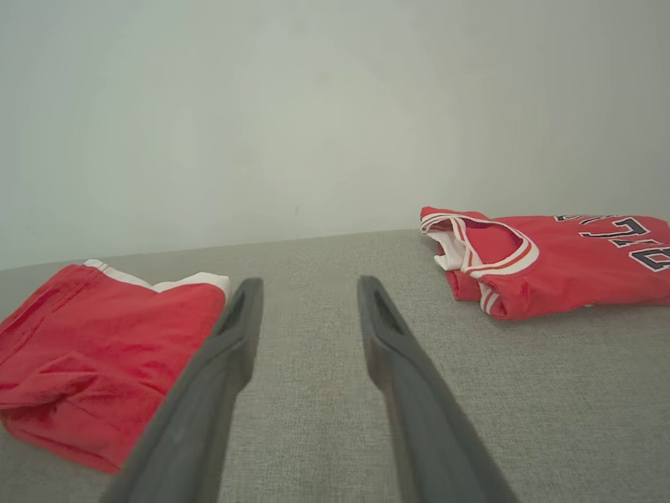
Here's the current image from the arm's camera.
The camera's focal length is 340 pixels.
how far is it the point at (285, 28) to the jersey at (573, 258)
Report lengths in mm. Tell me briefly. 505mm or so.
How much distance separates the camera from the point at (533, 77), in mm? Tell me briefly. Somewhere near 546mm.
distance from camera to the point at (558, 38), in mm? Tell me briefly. Somewhere near 524mm.
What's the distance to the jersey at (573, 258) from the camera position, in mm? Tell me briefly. Looks like 300mm.
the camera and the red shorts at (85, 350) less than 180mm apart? No.
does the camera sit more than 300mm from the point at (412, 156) Yes.
